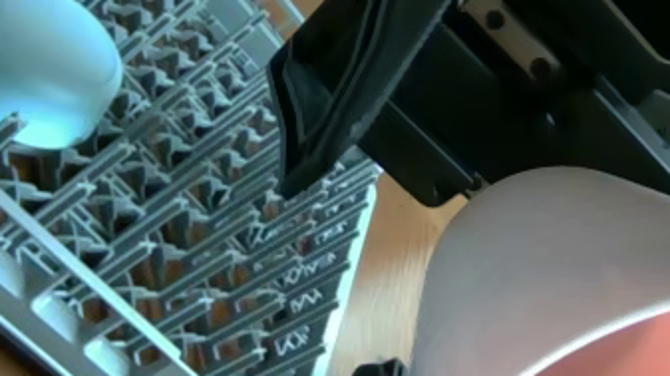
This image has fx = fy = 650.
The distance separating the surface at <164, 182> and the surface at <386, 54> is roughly 462 mm.
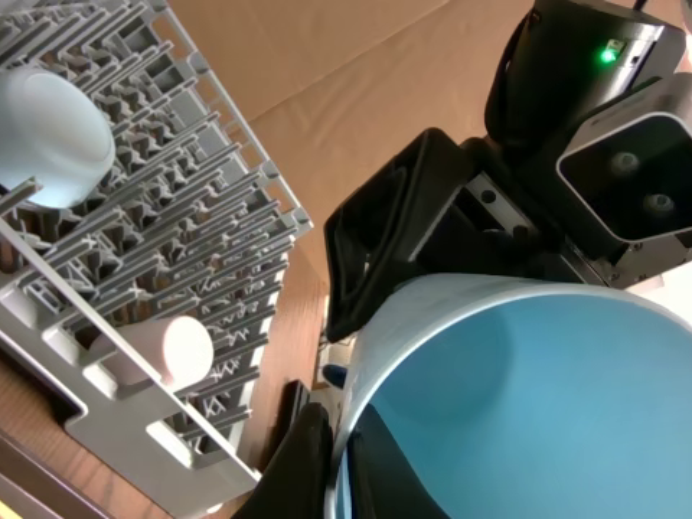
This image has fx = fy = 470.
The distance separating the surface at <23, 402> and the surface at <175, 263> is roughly 234 mm.
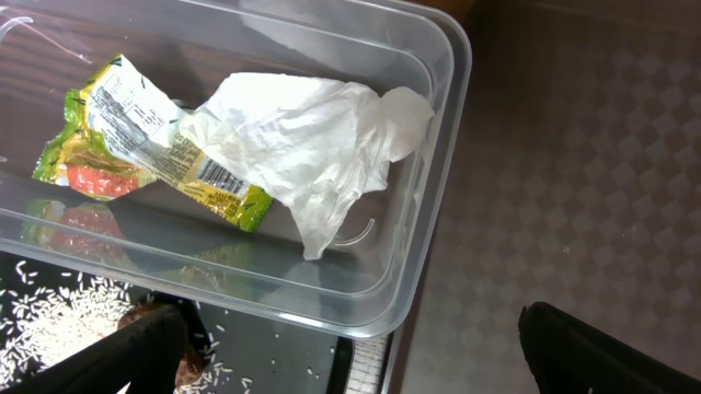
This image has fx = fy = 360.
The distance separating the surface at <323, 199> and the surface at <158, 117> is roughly 109 mm.
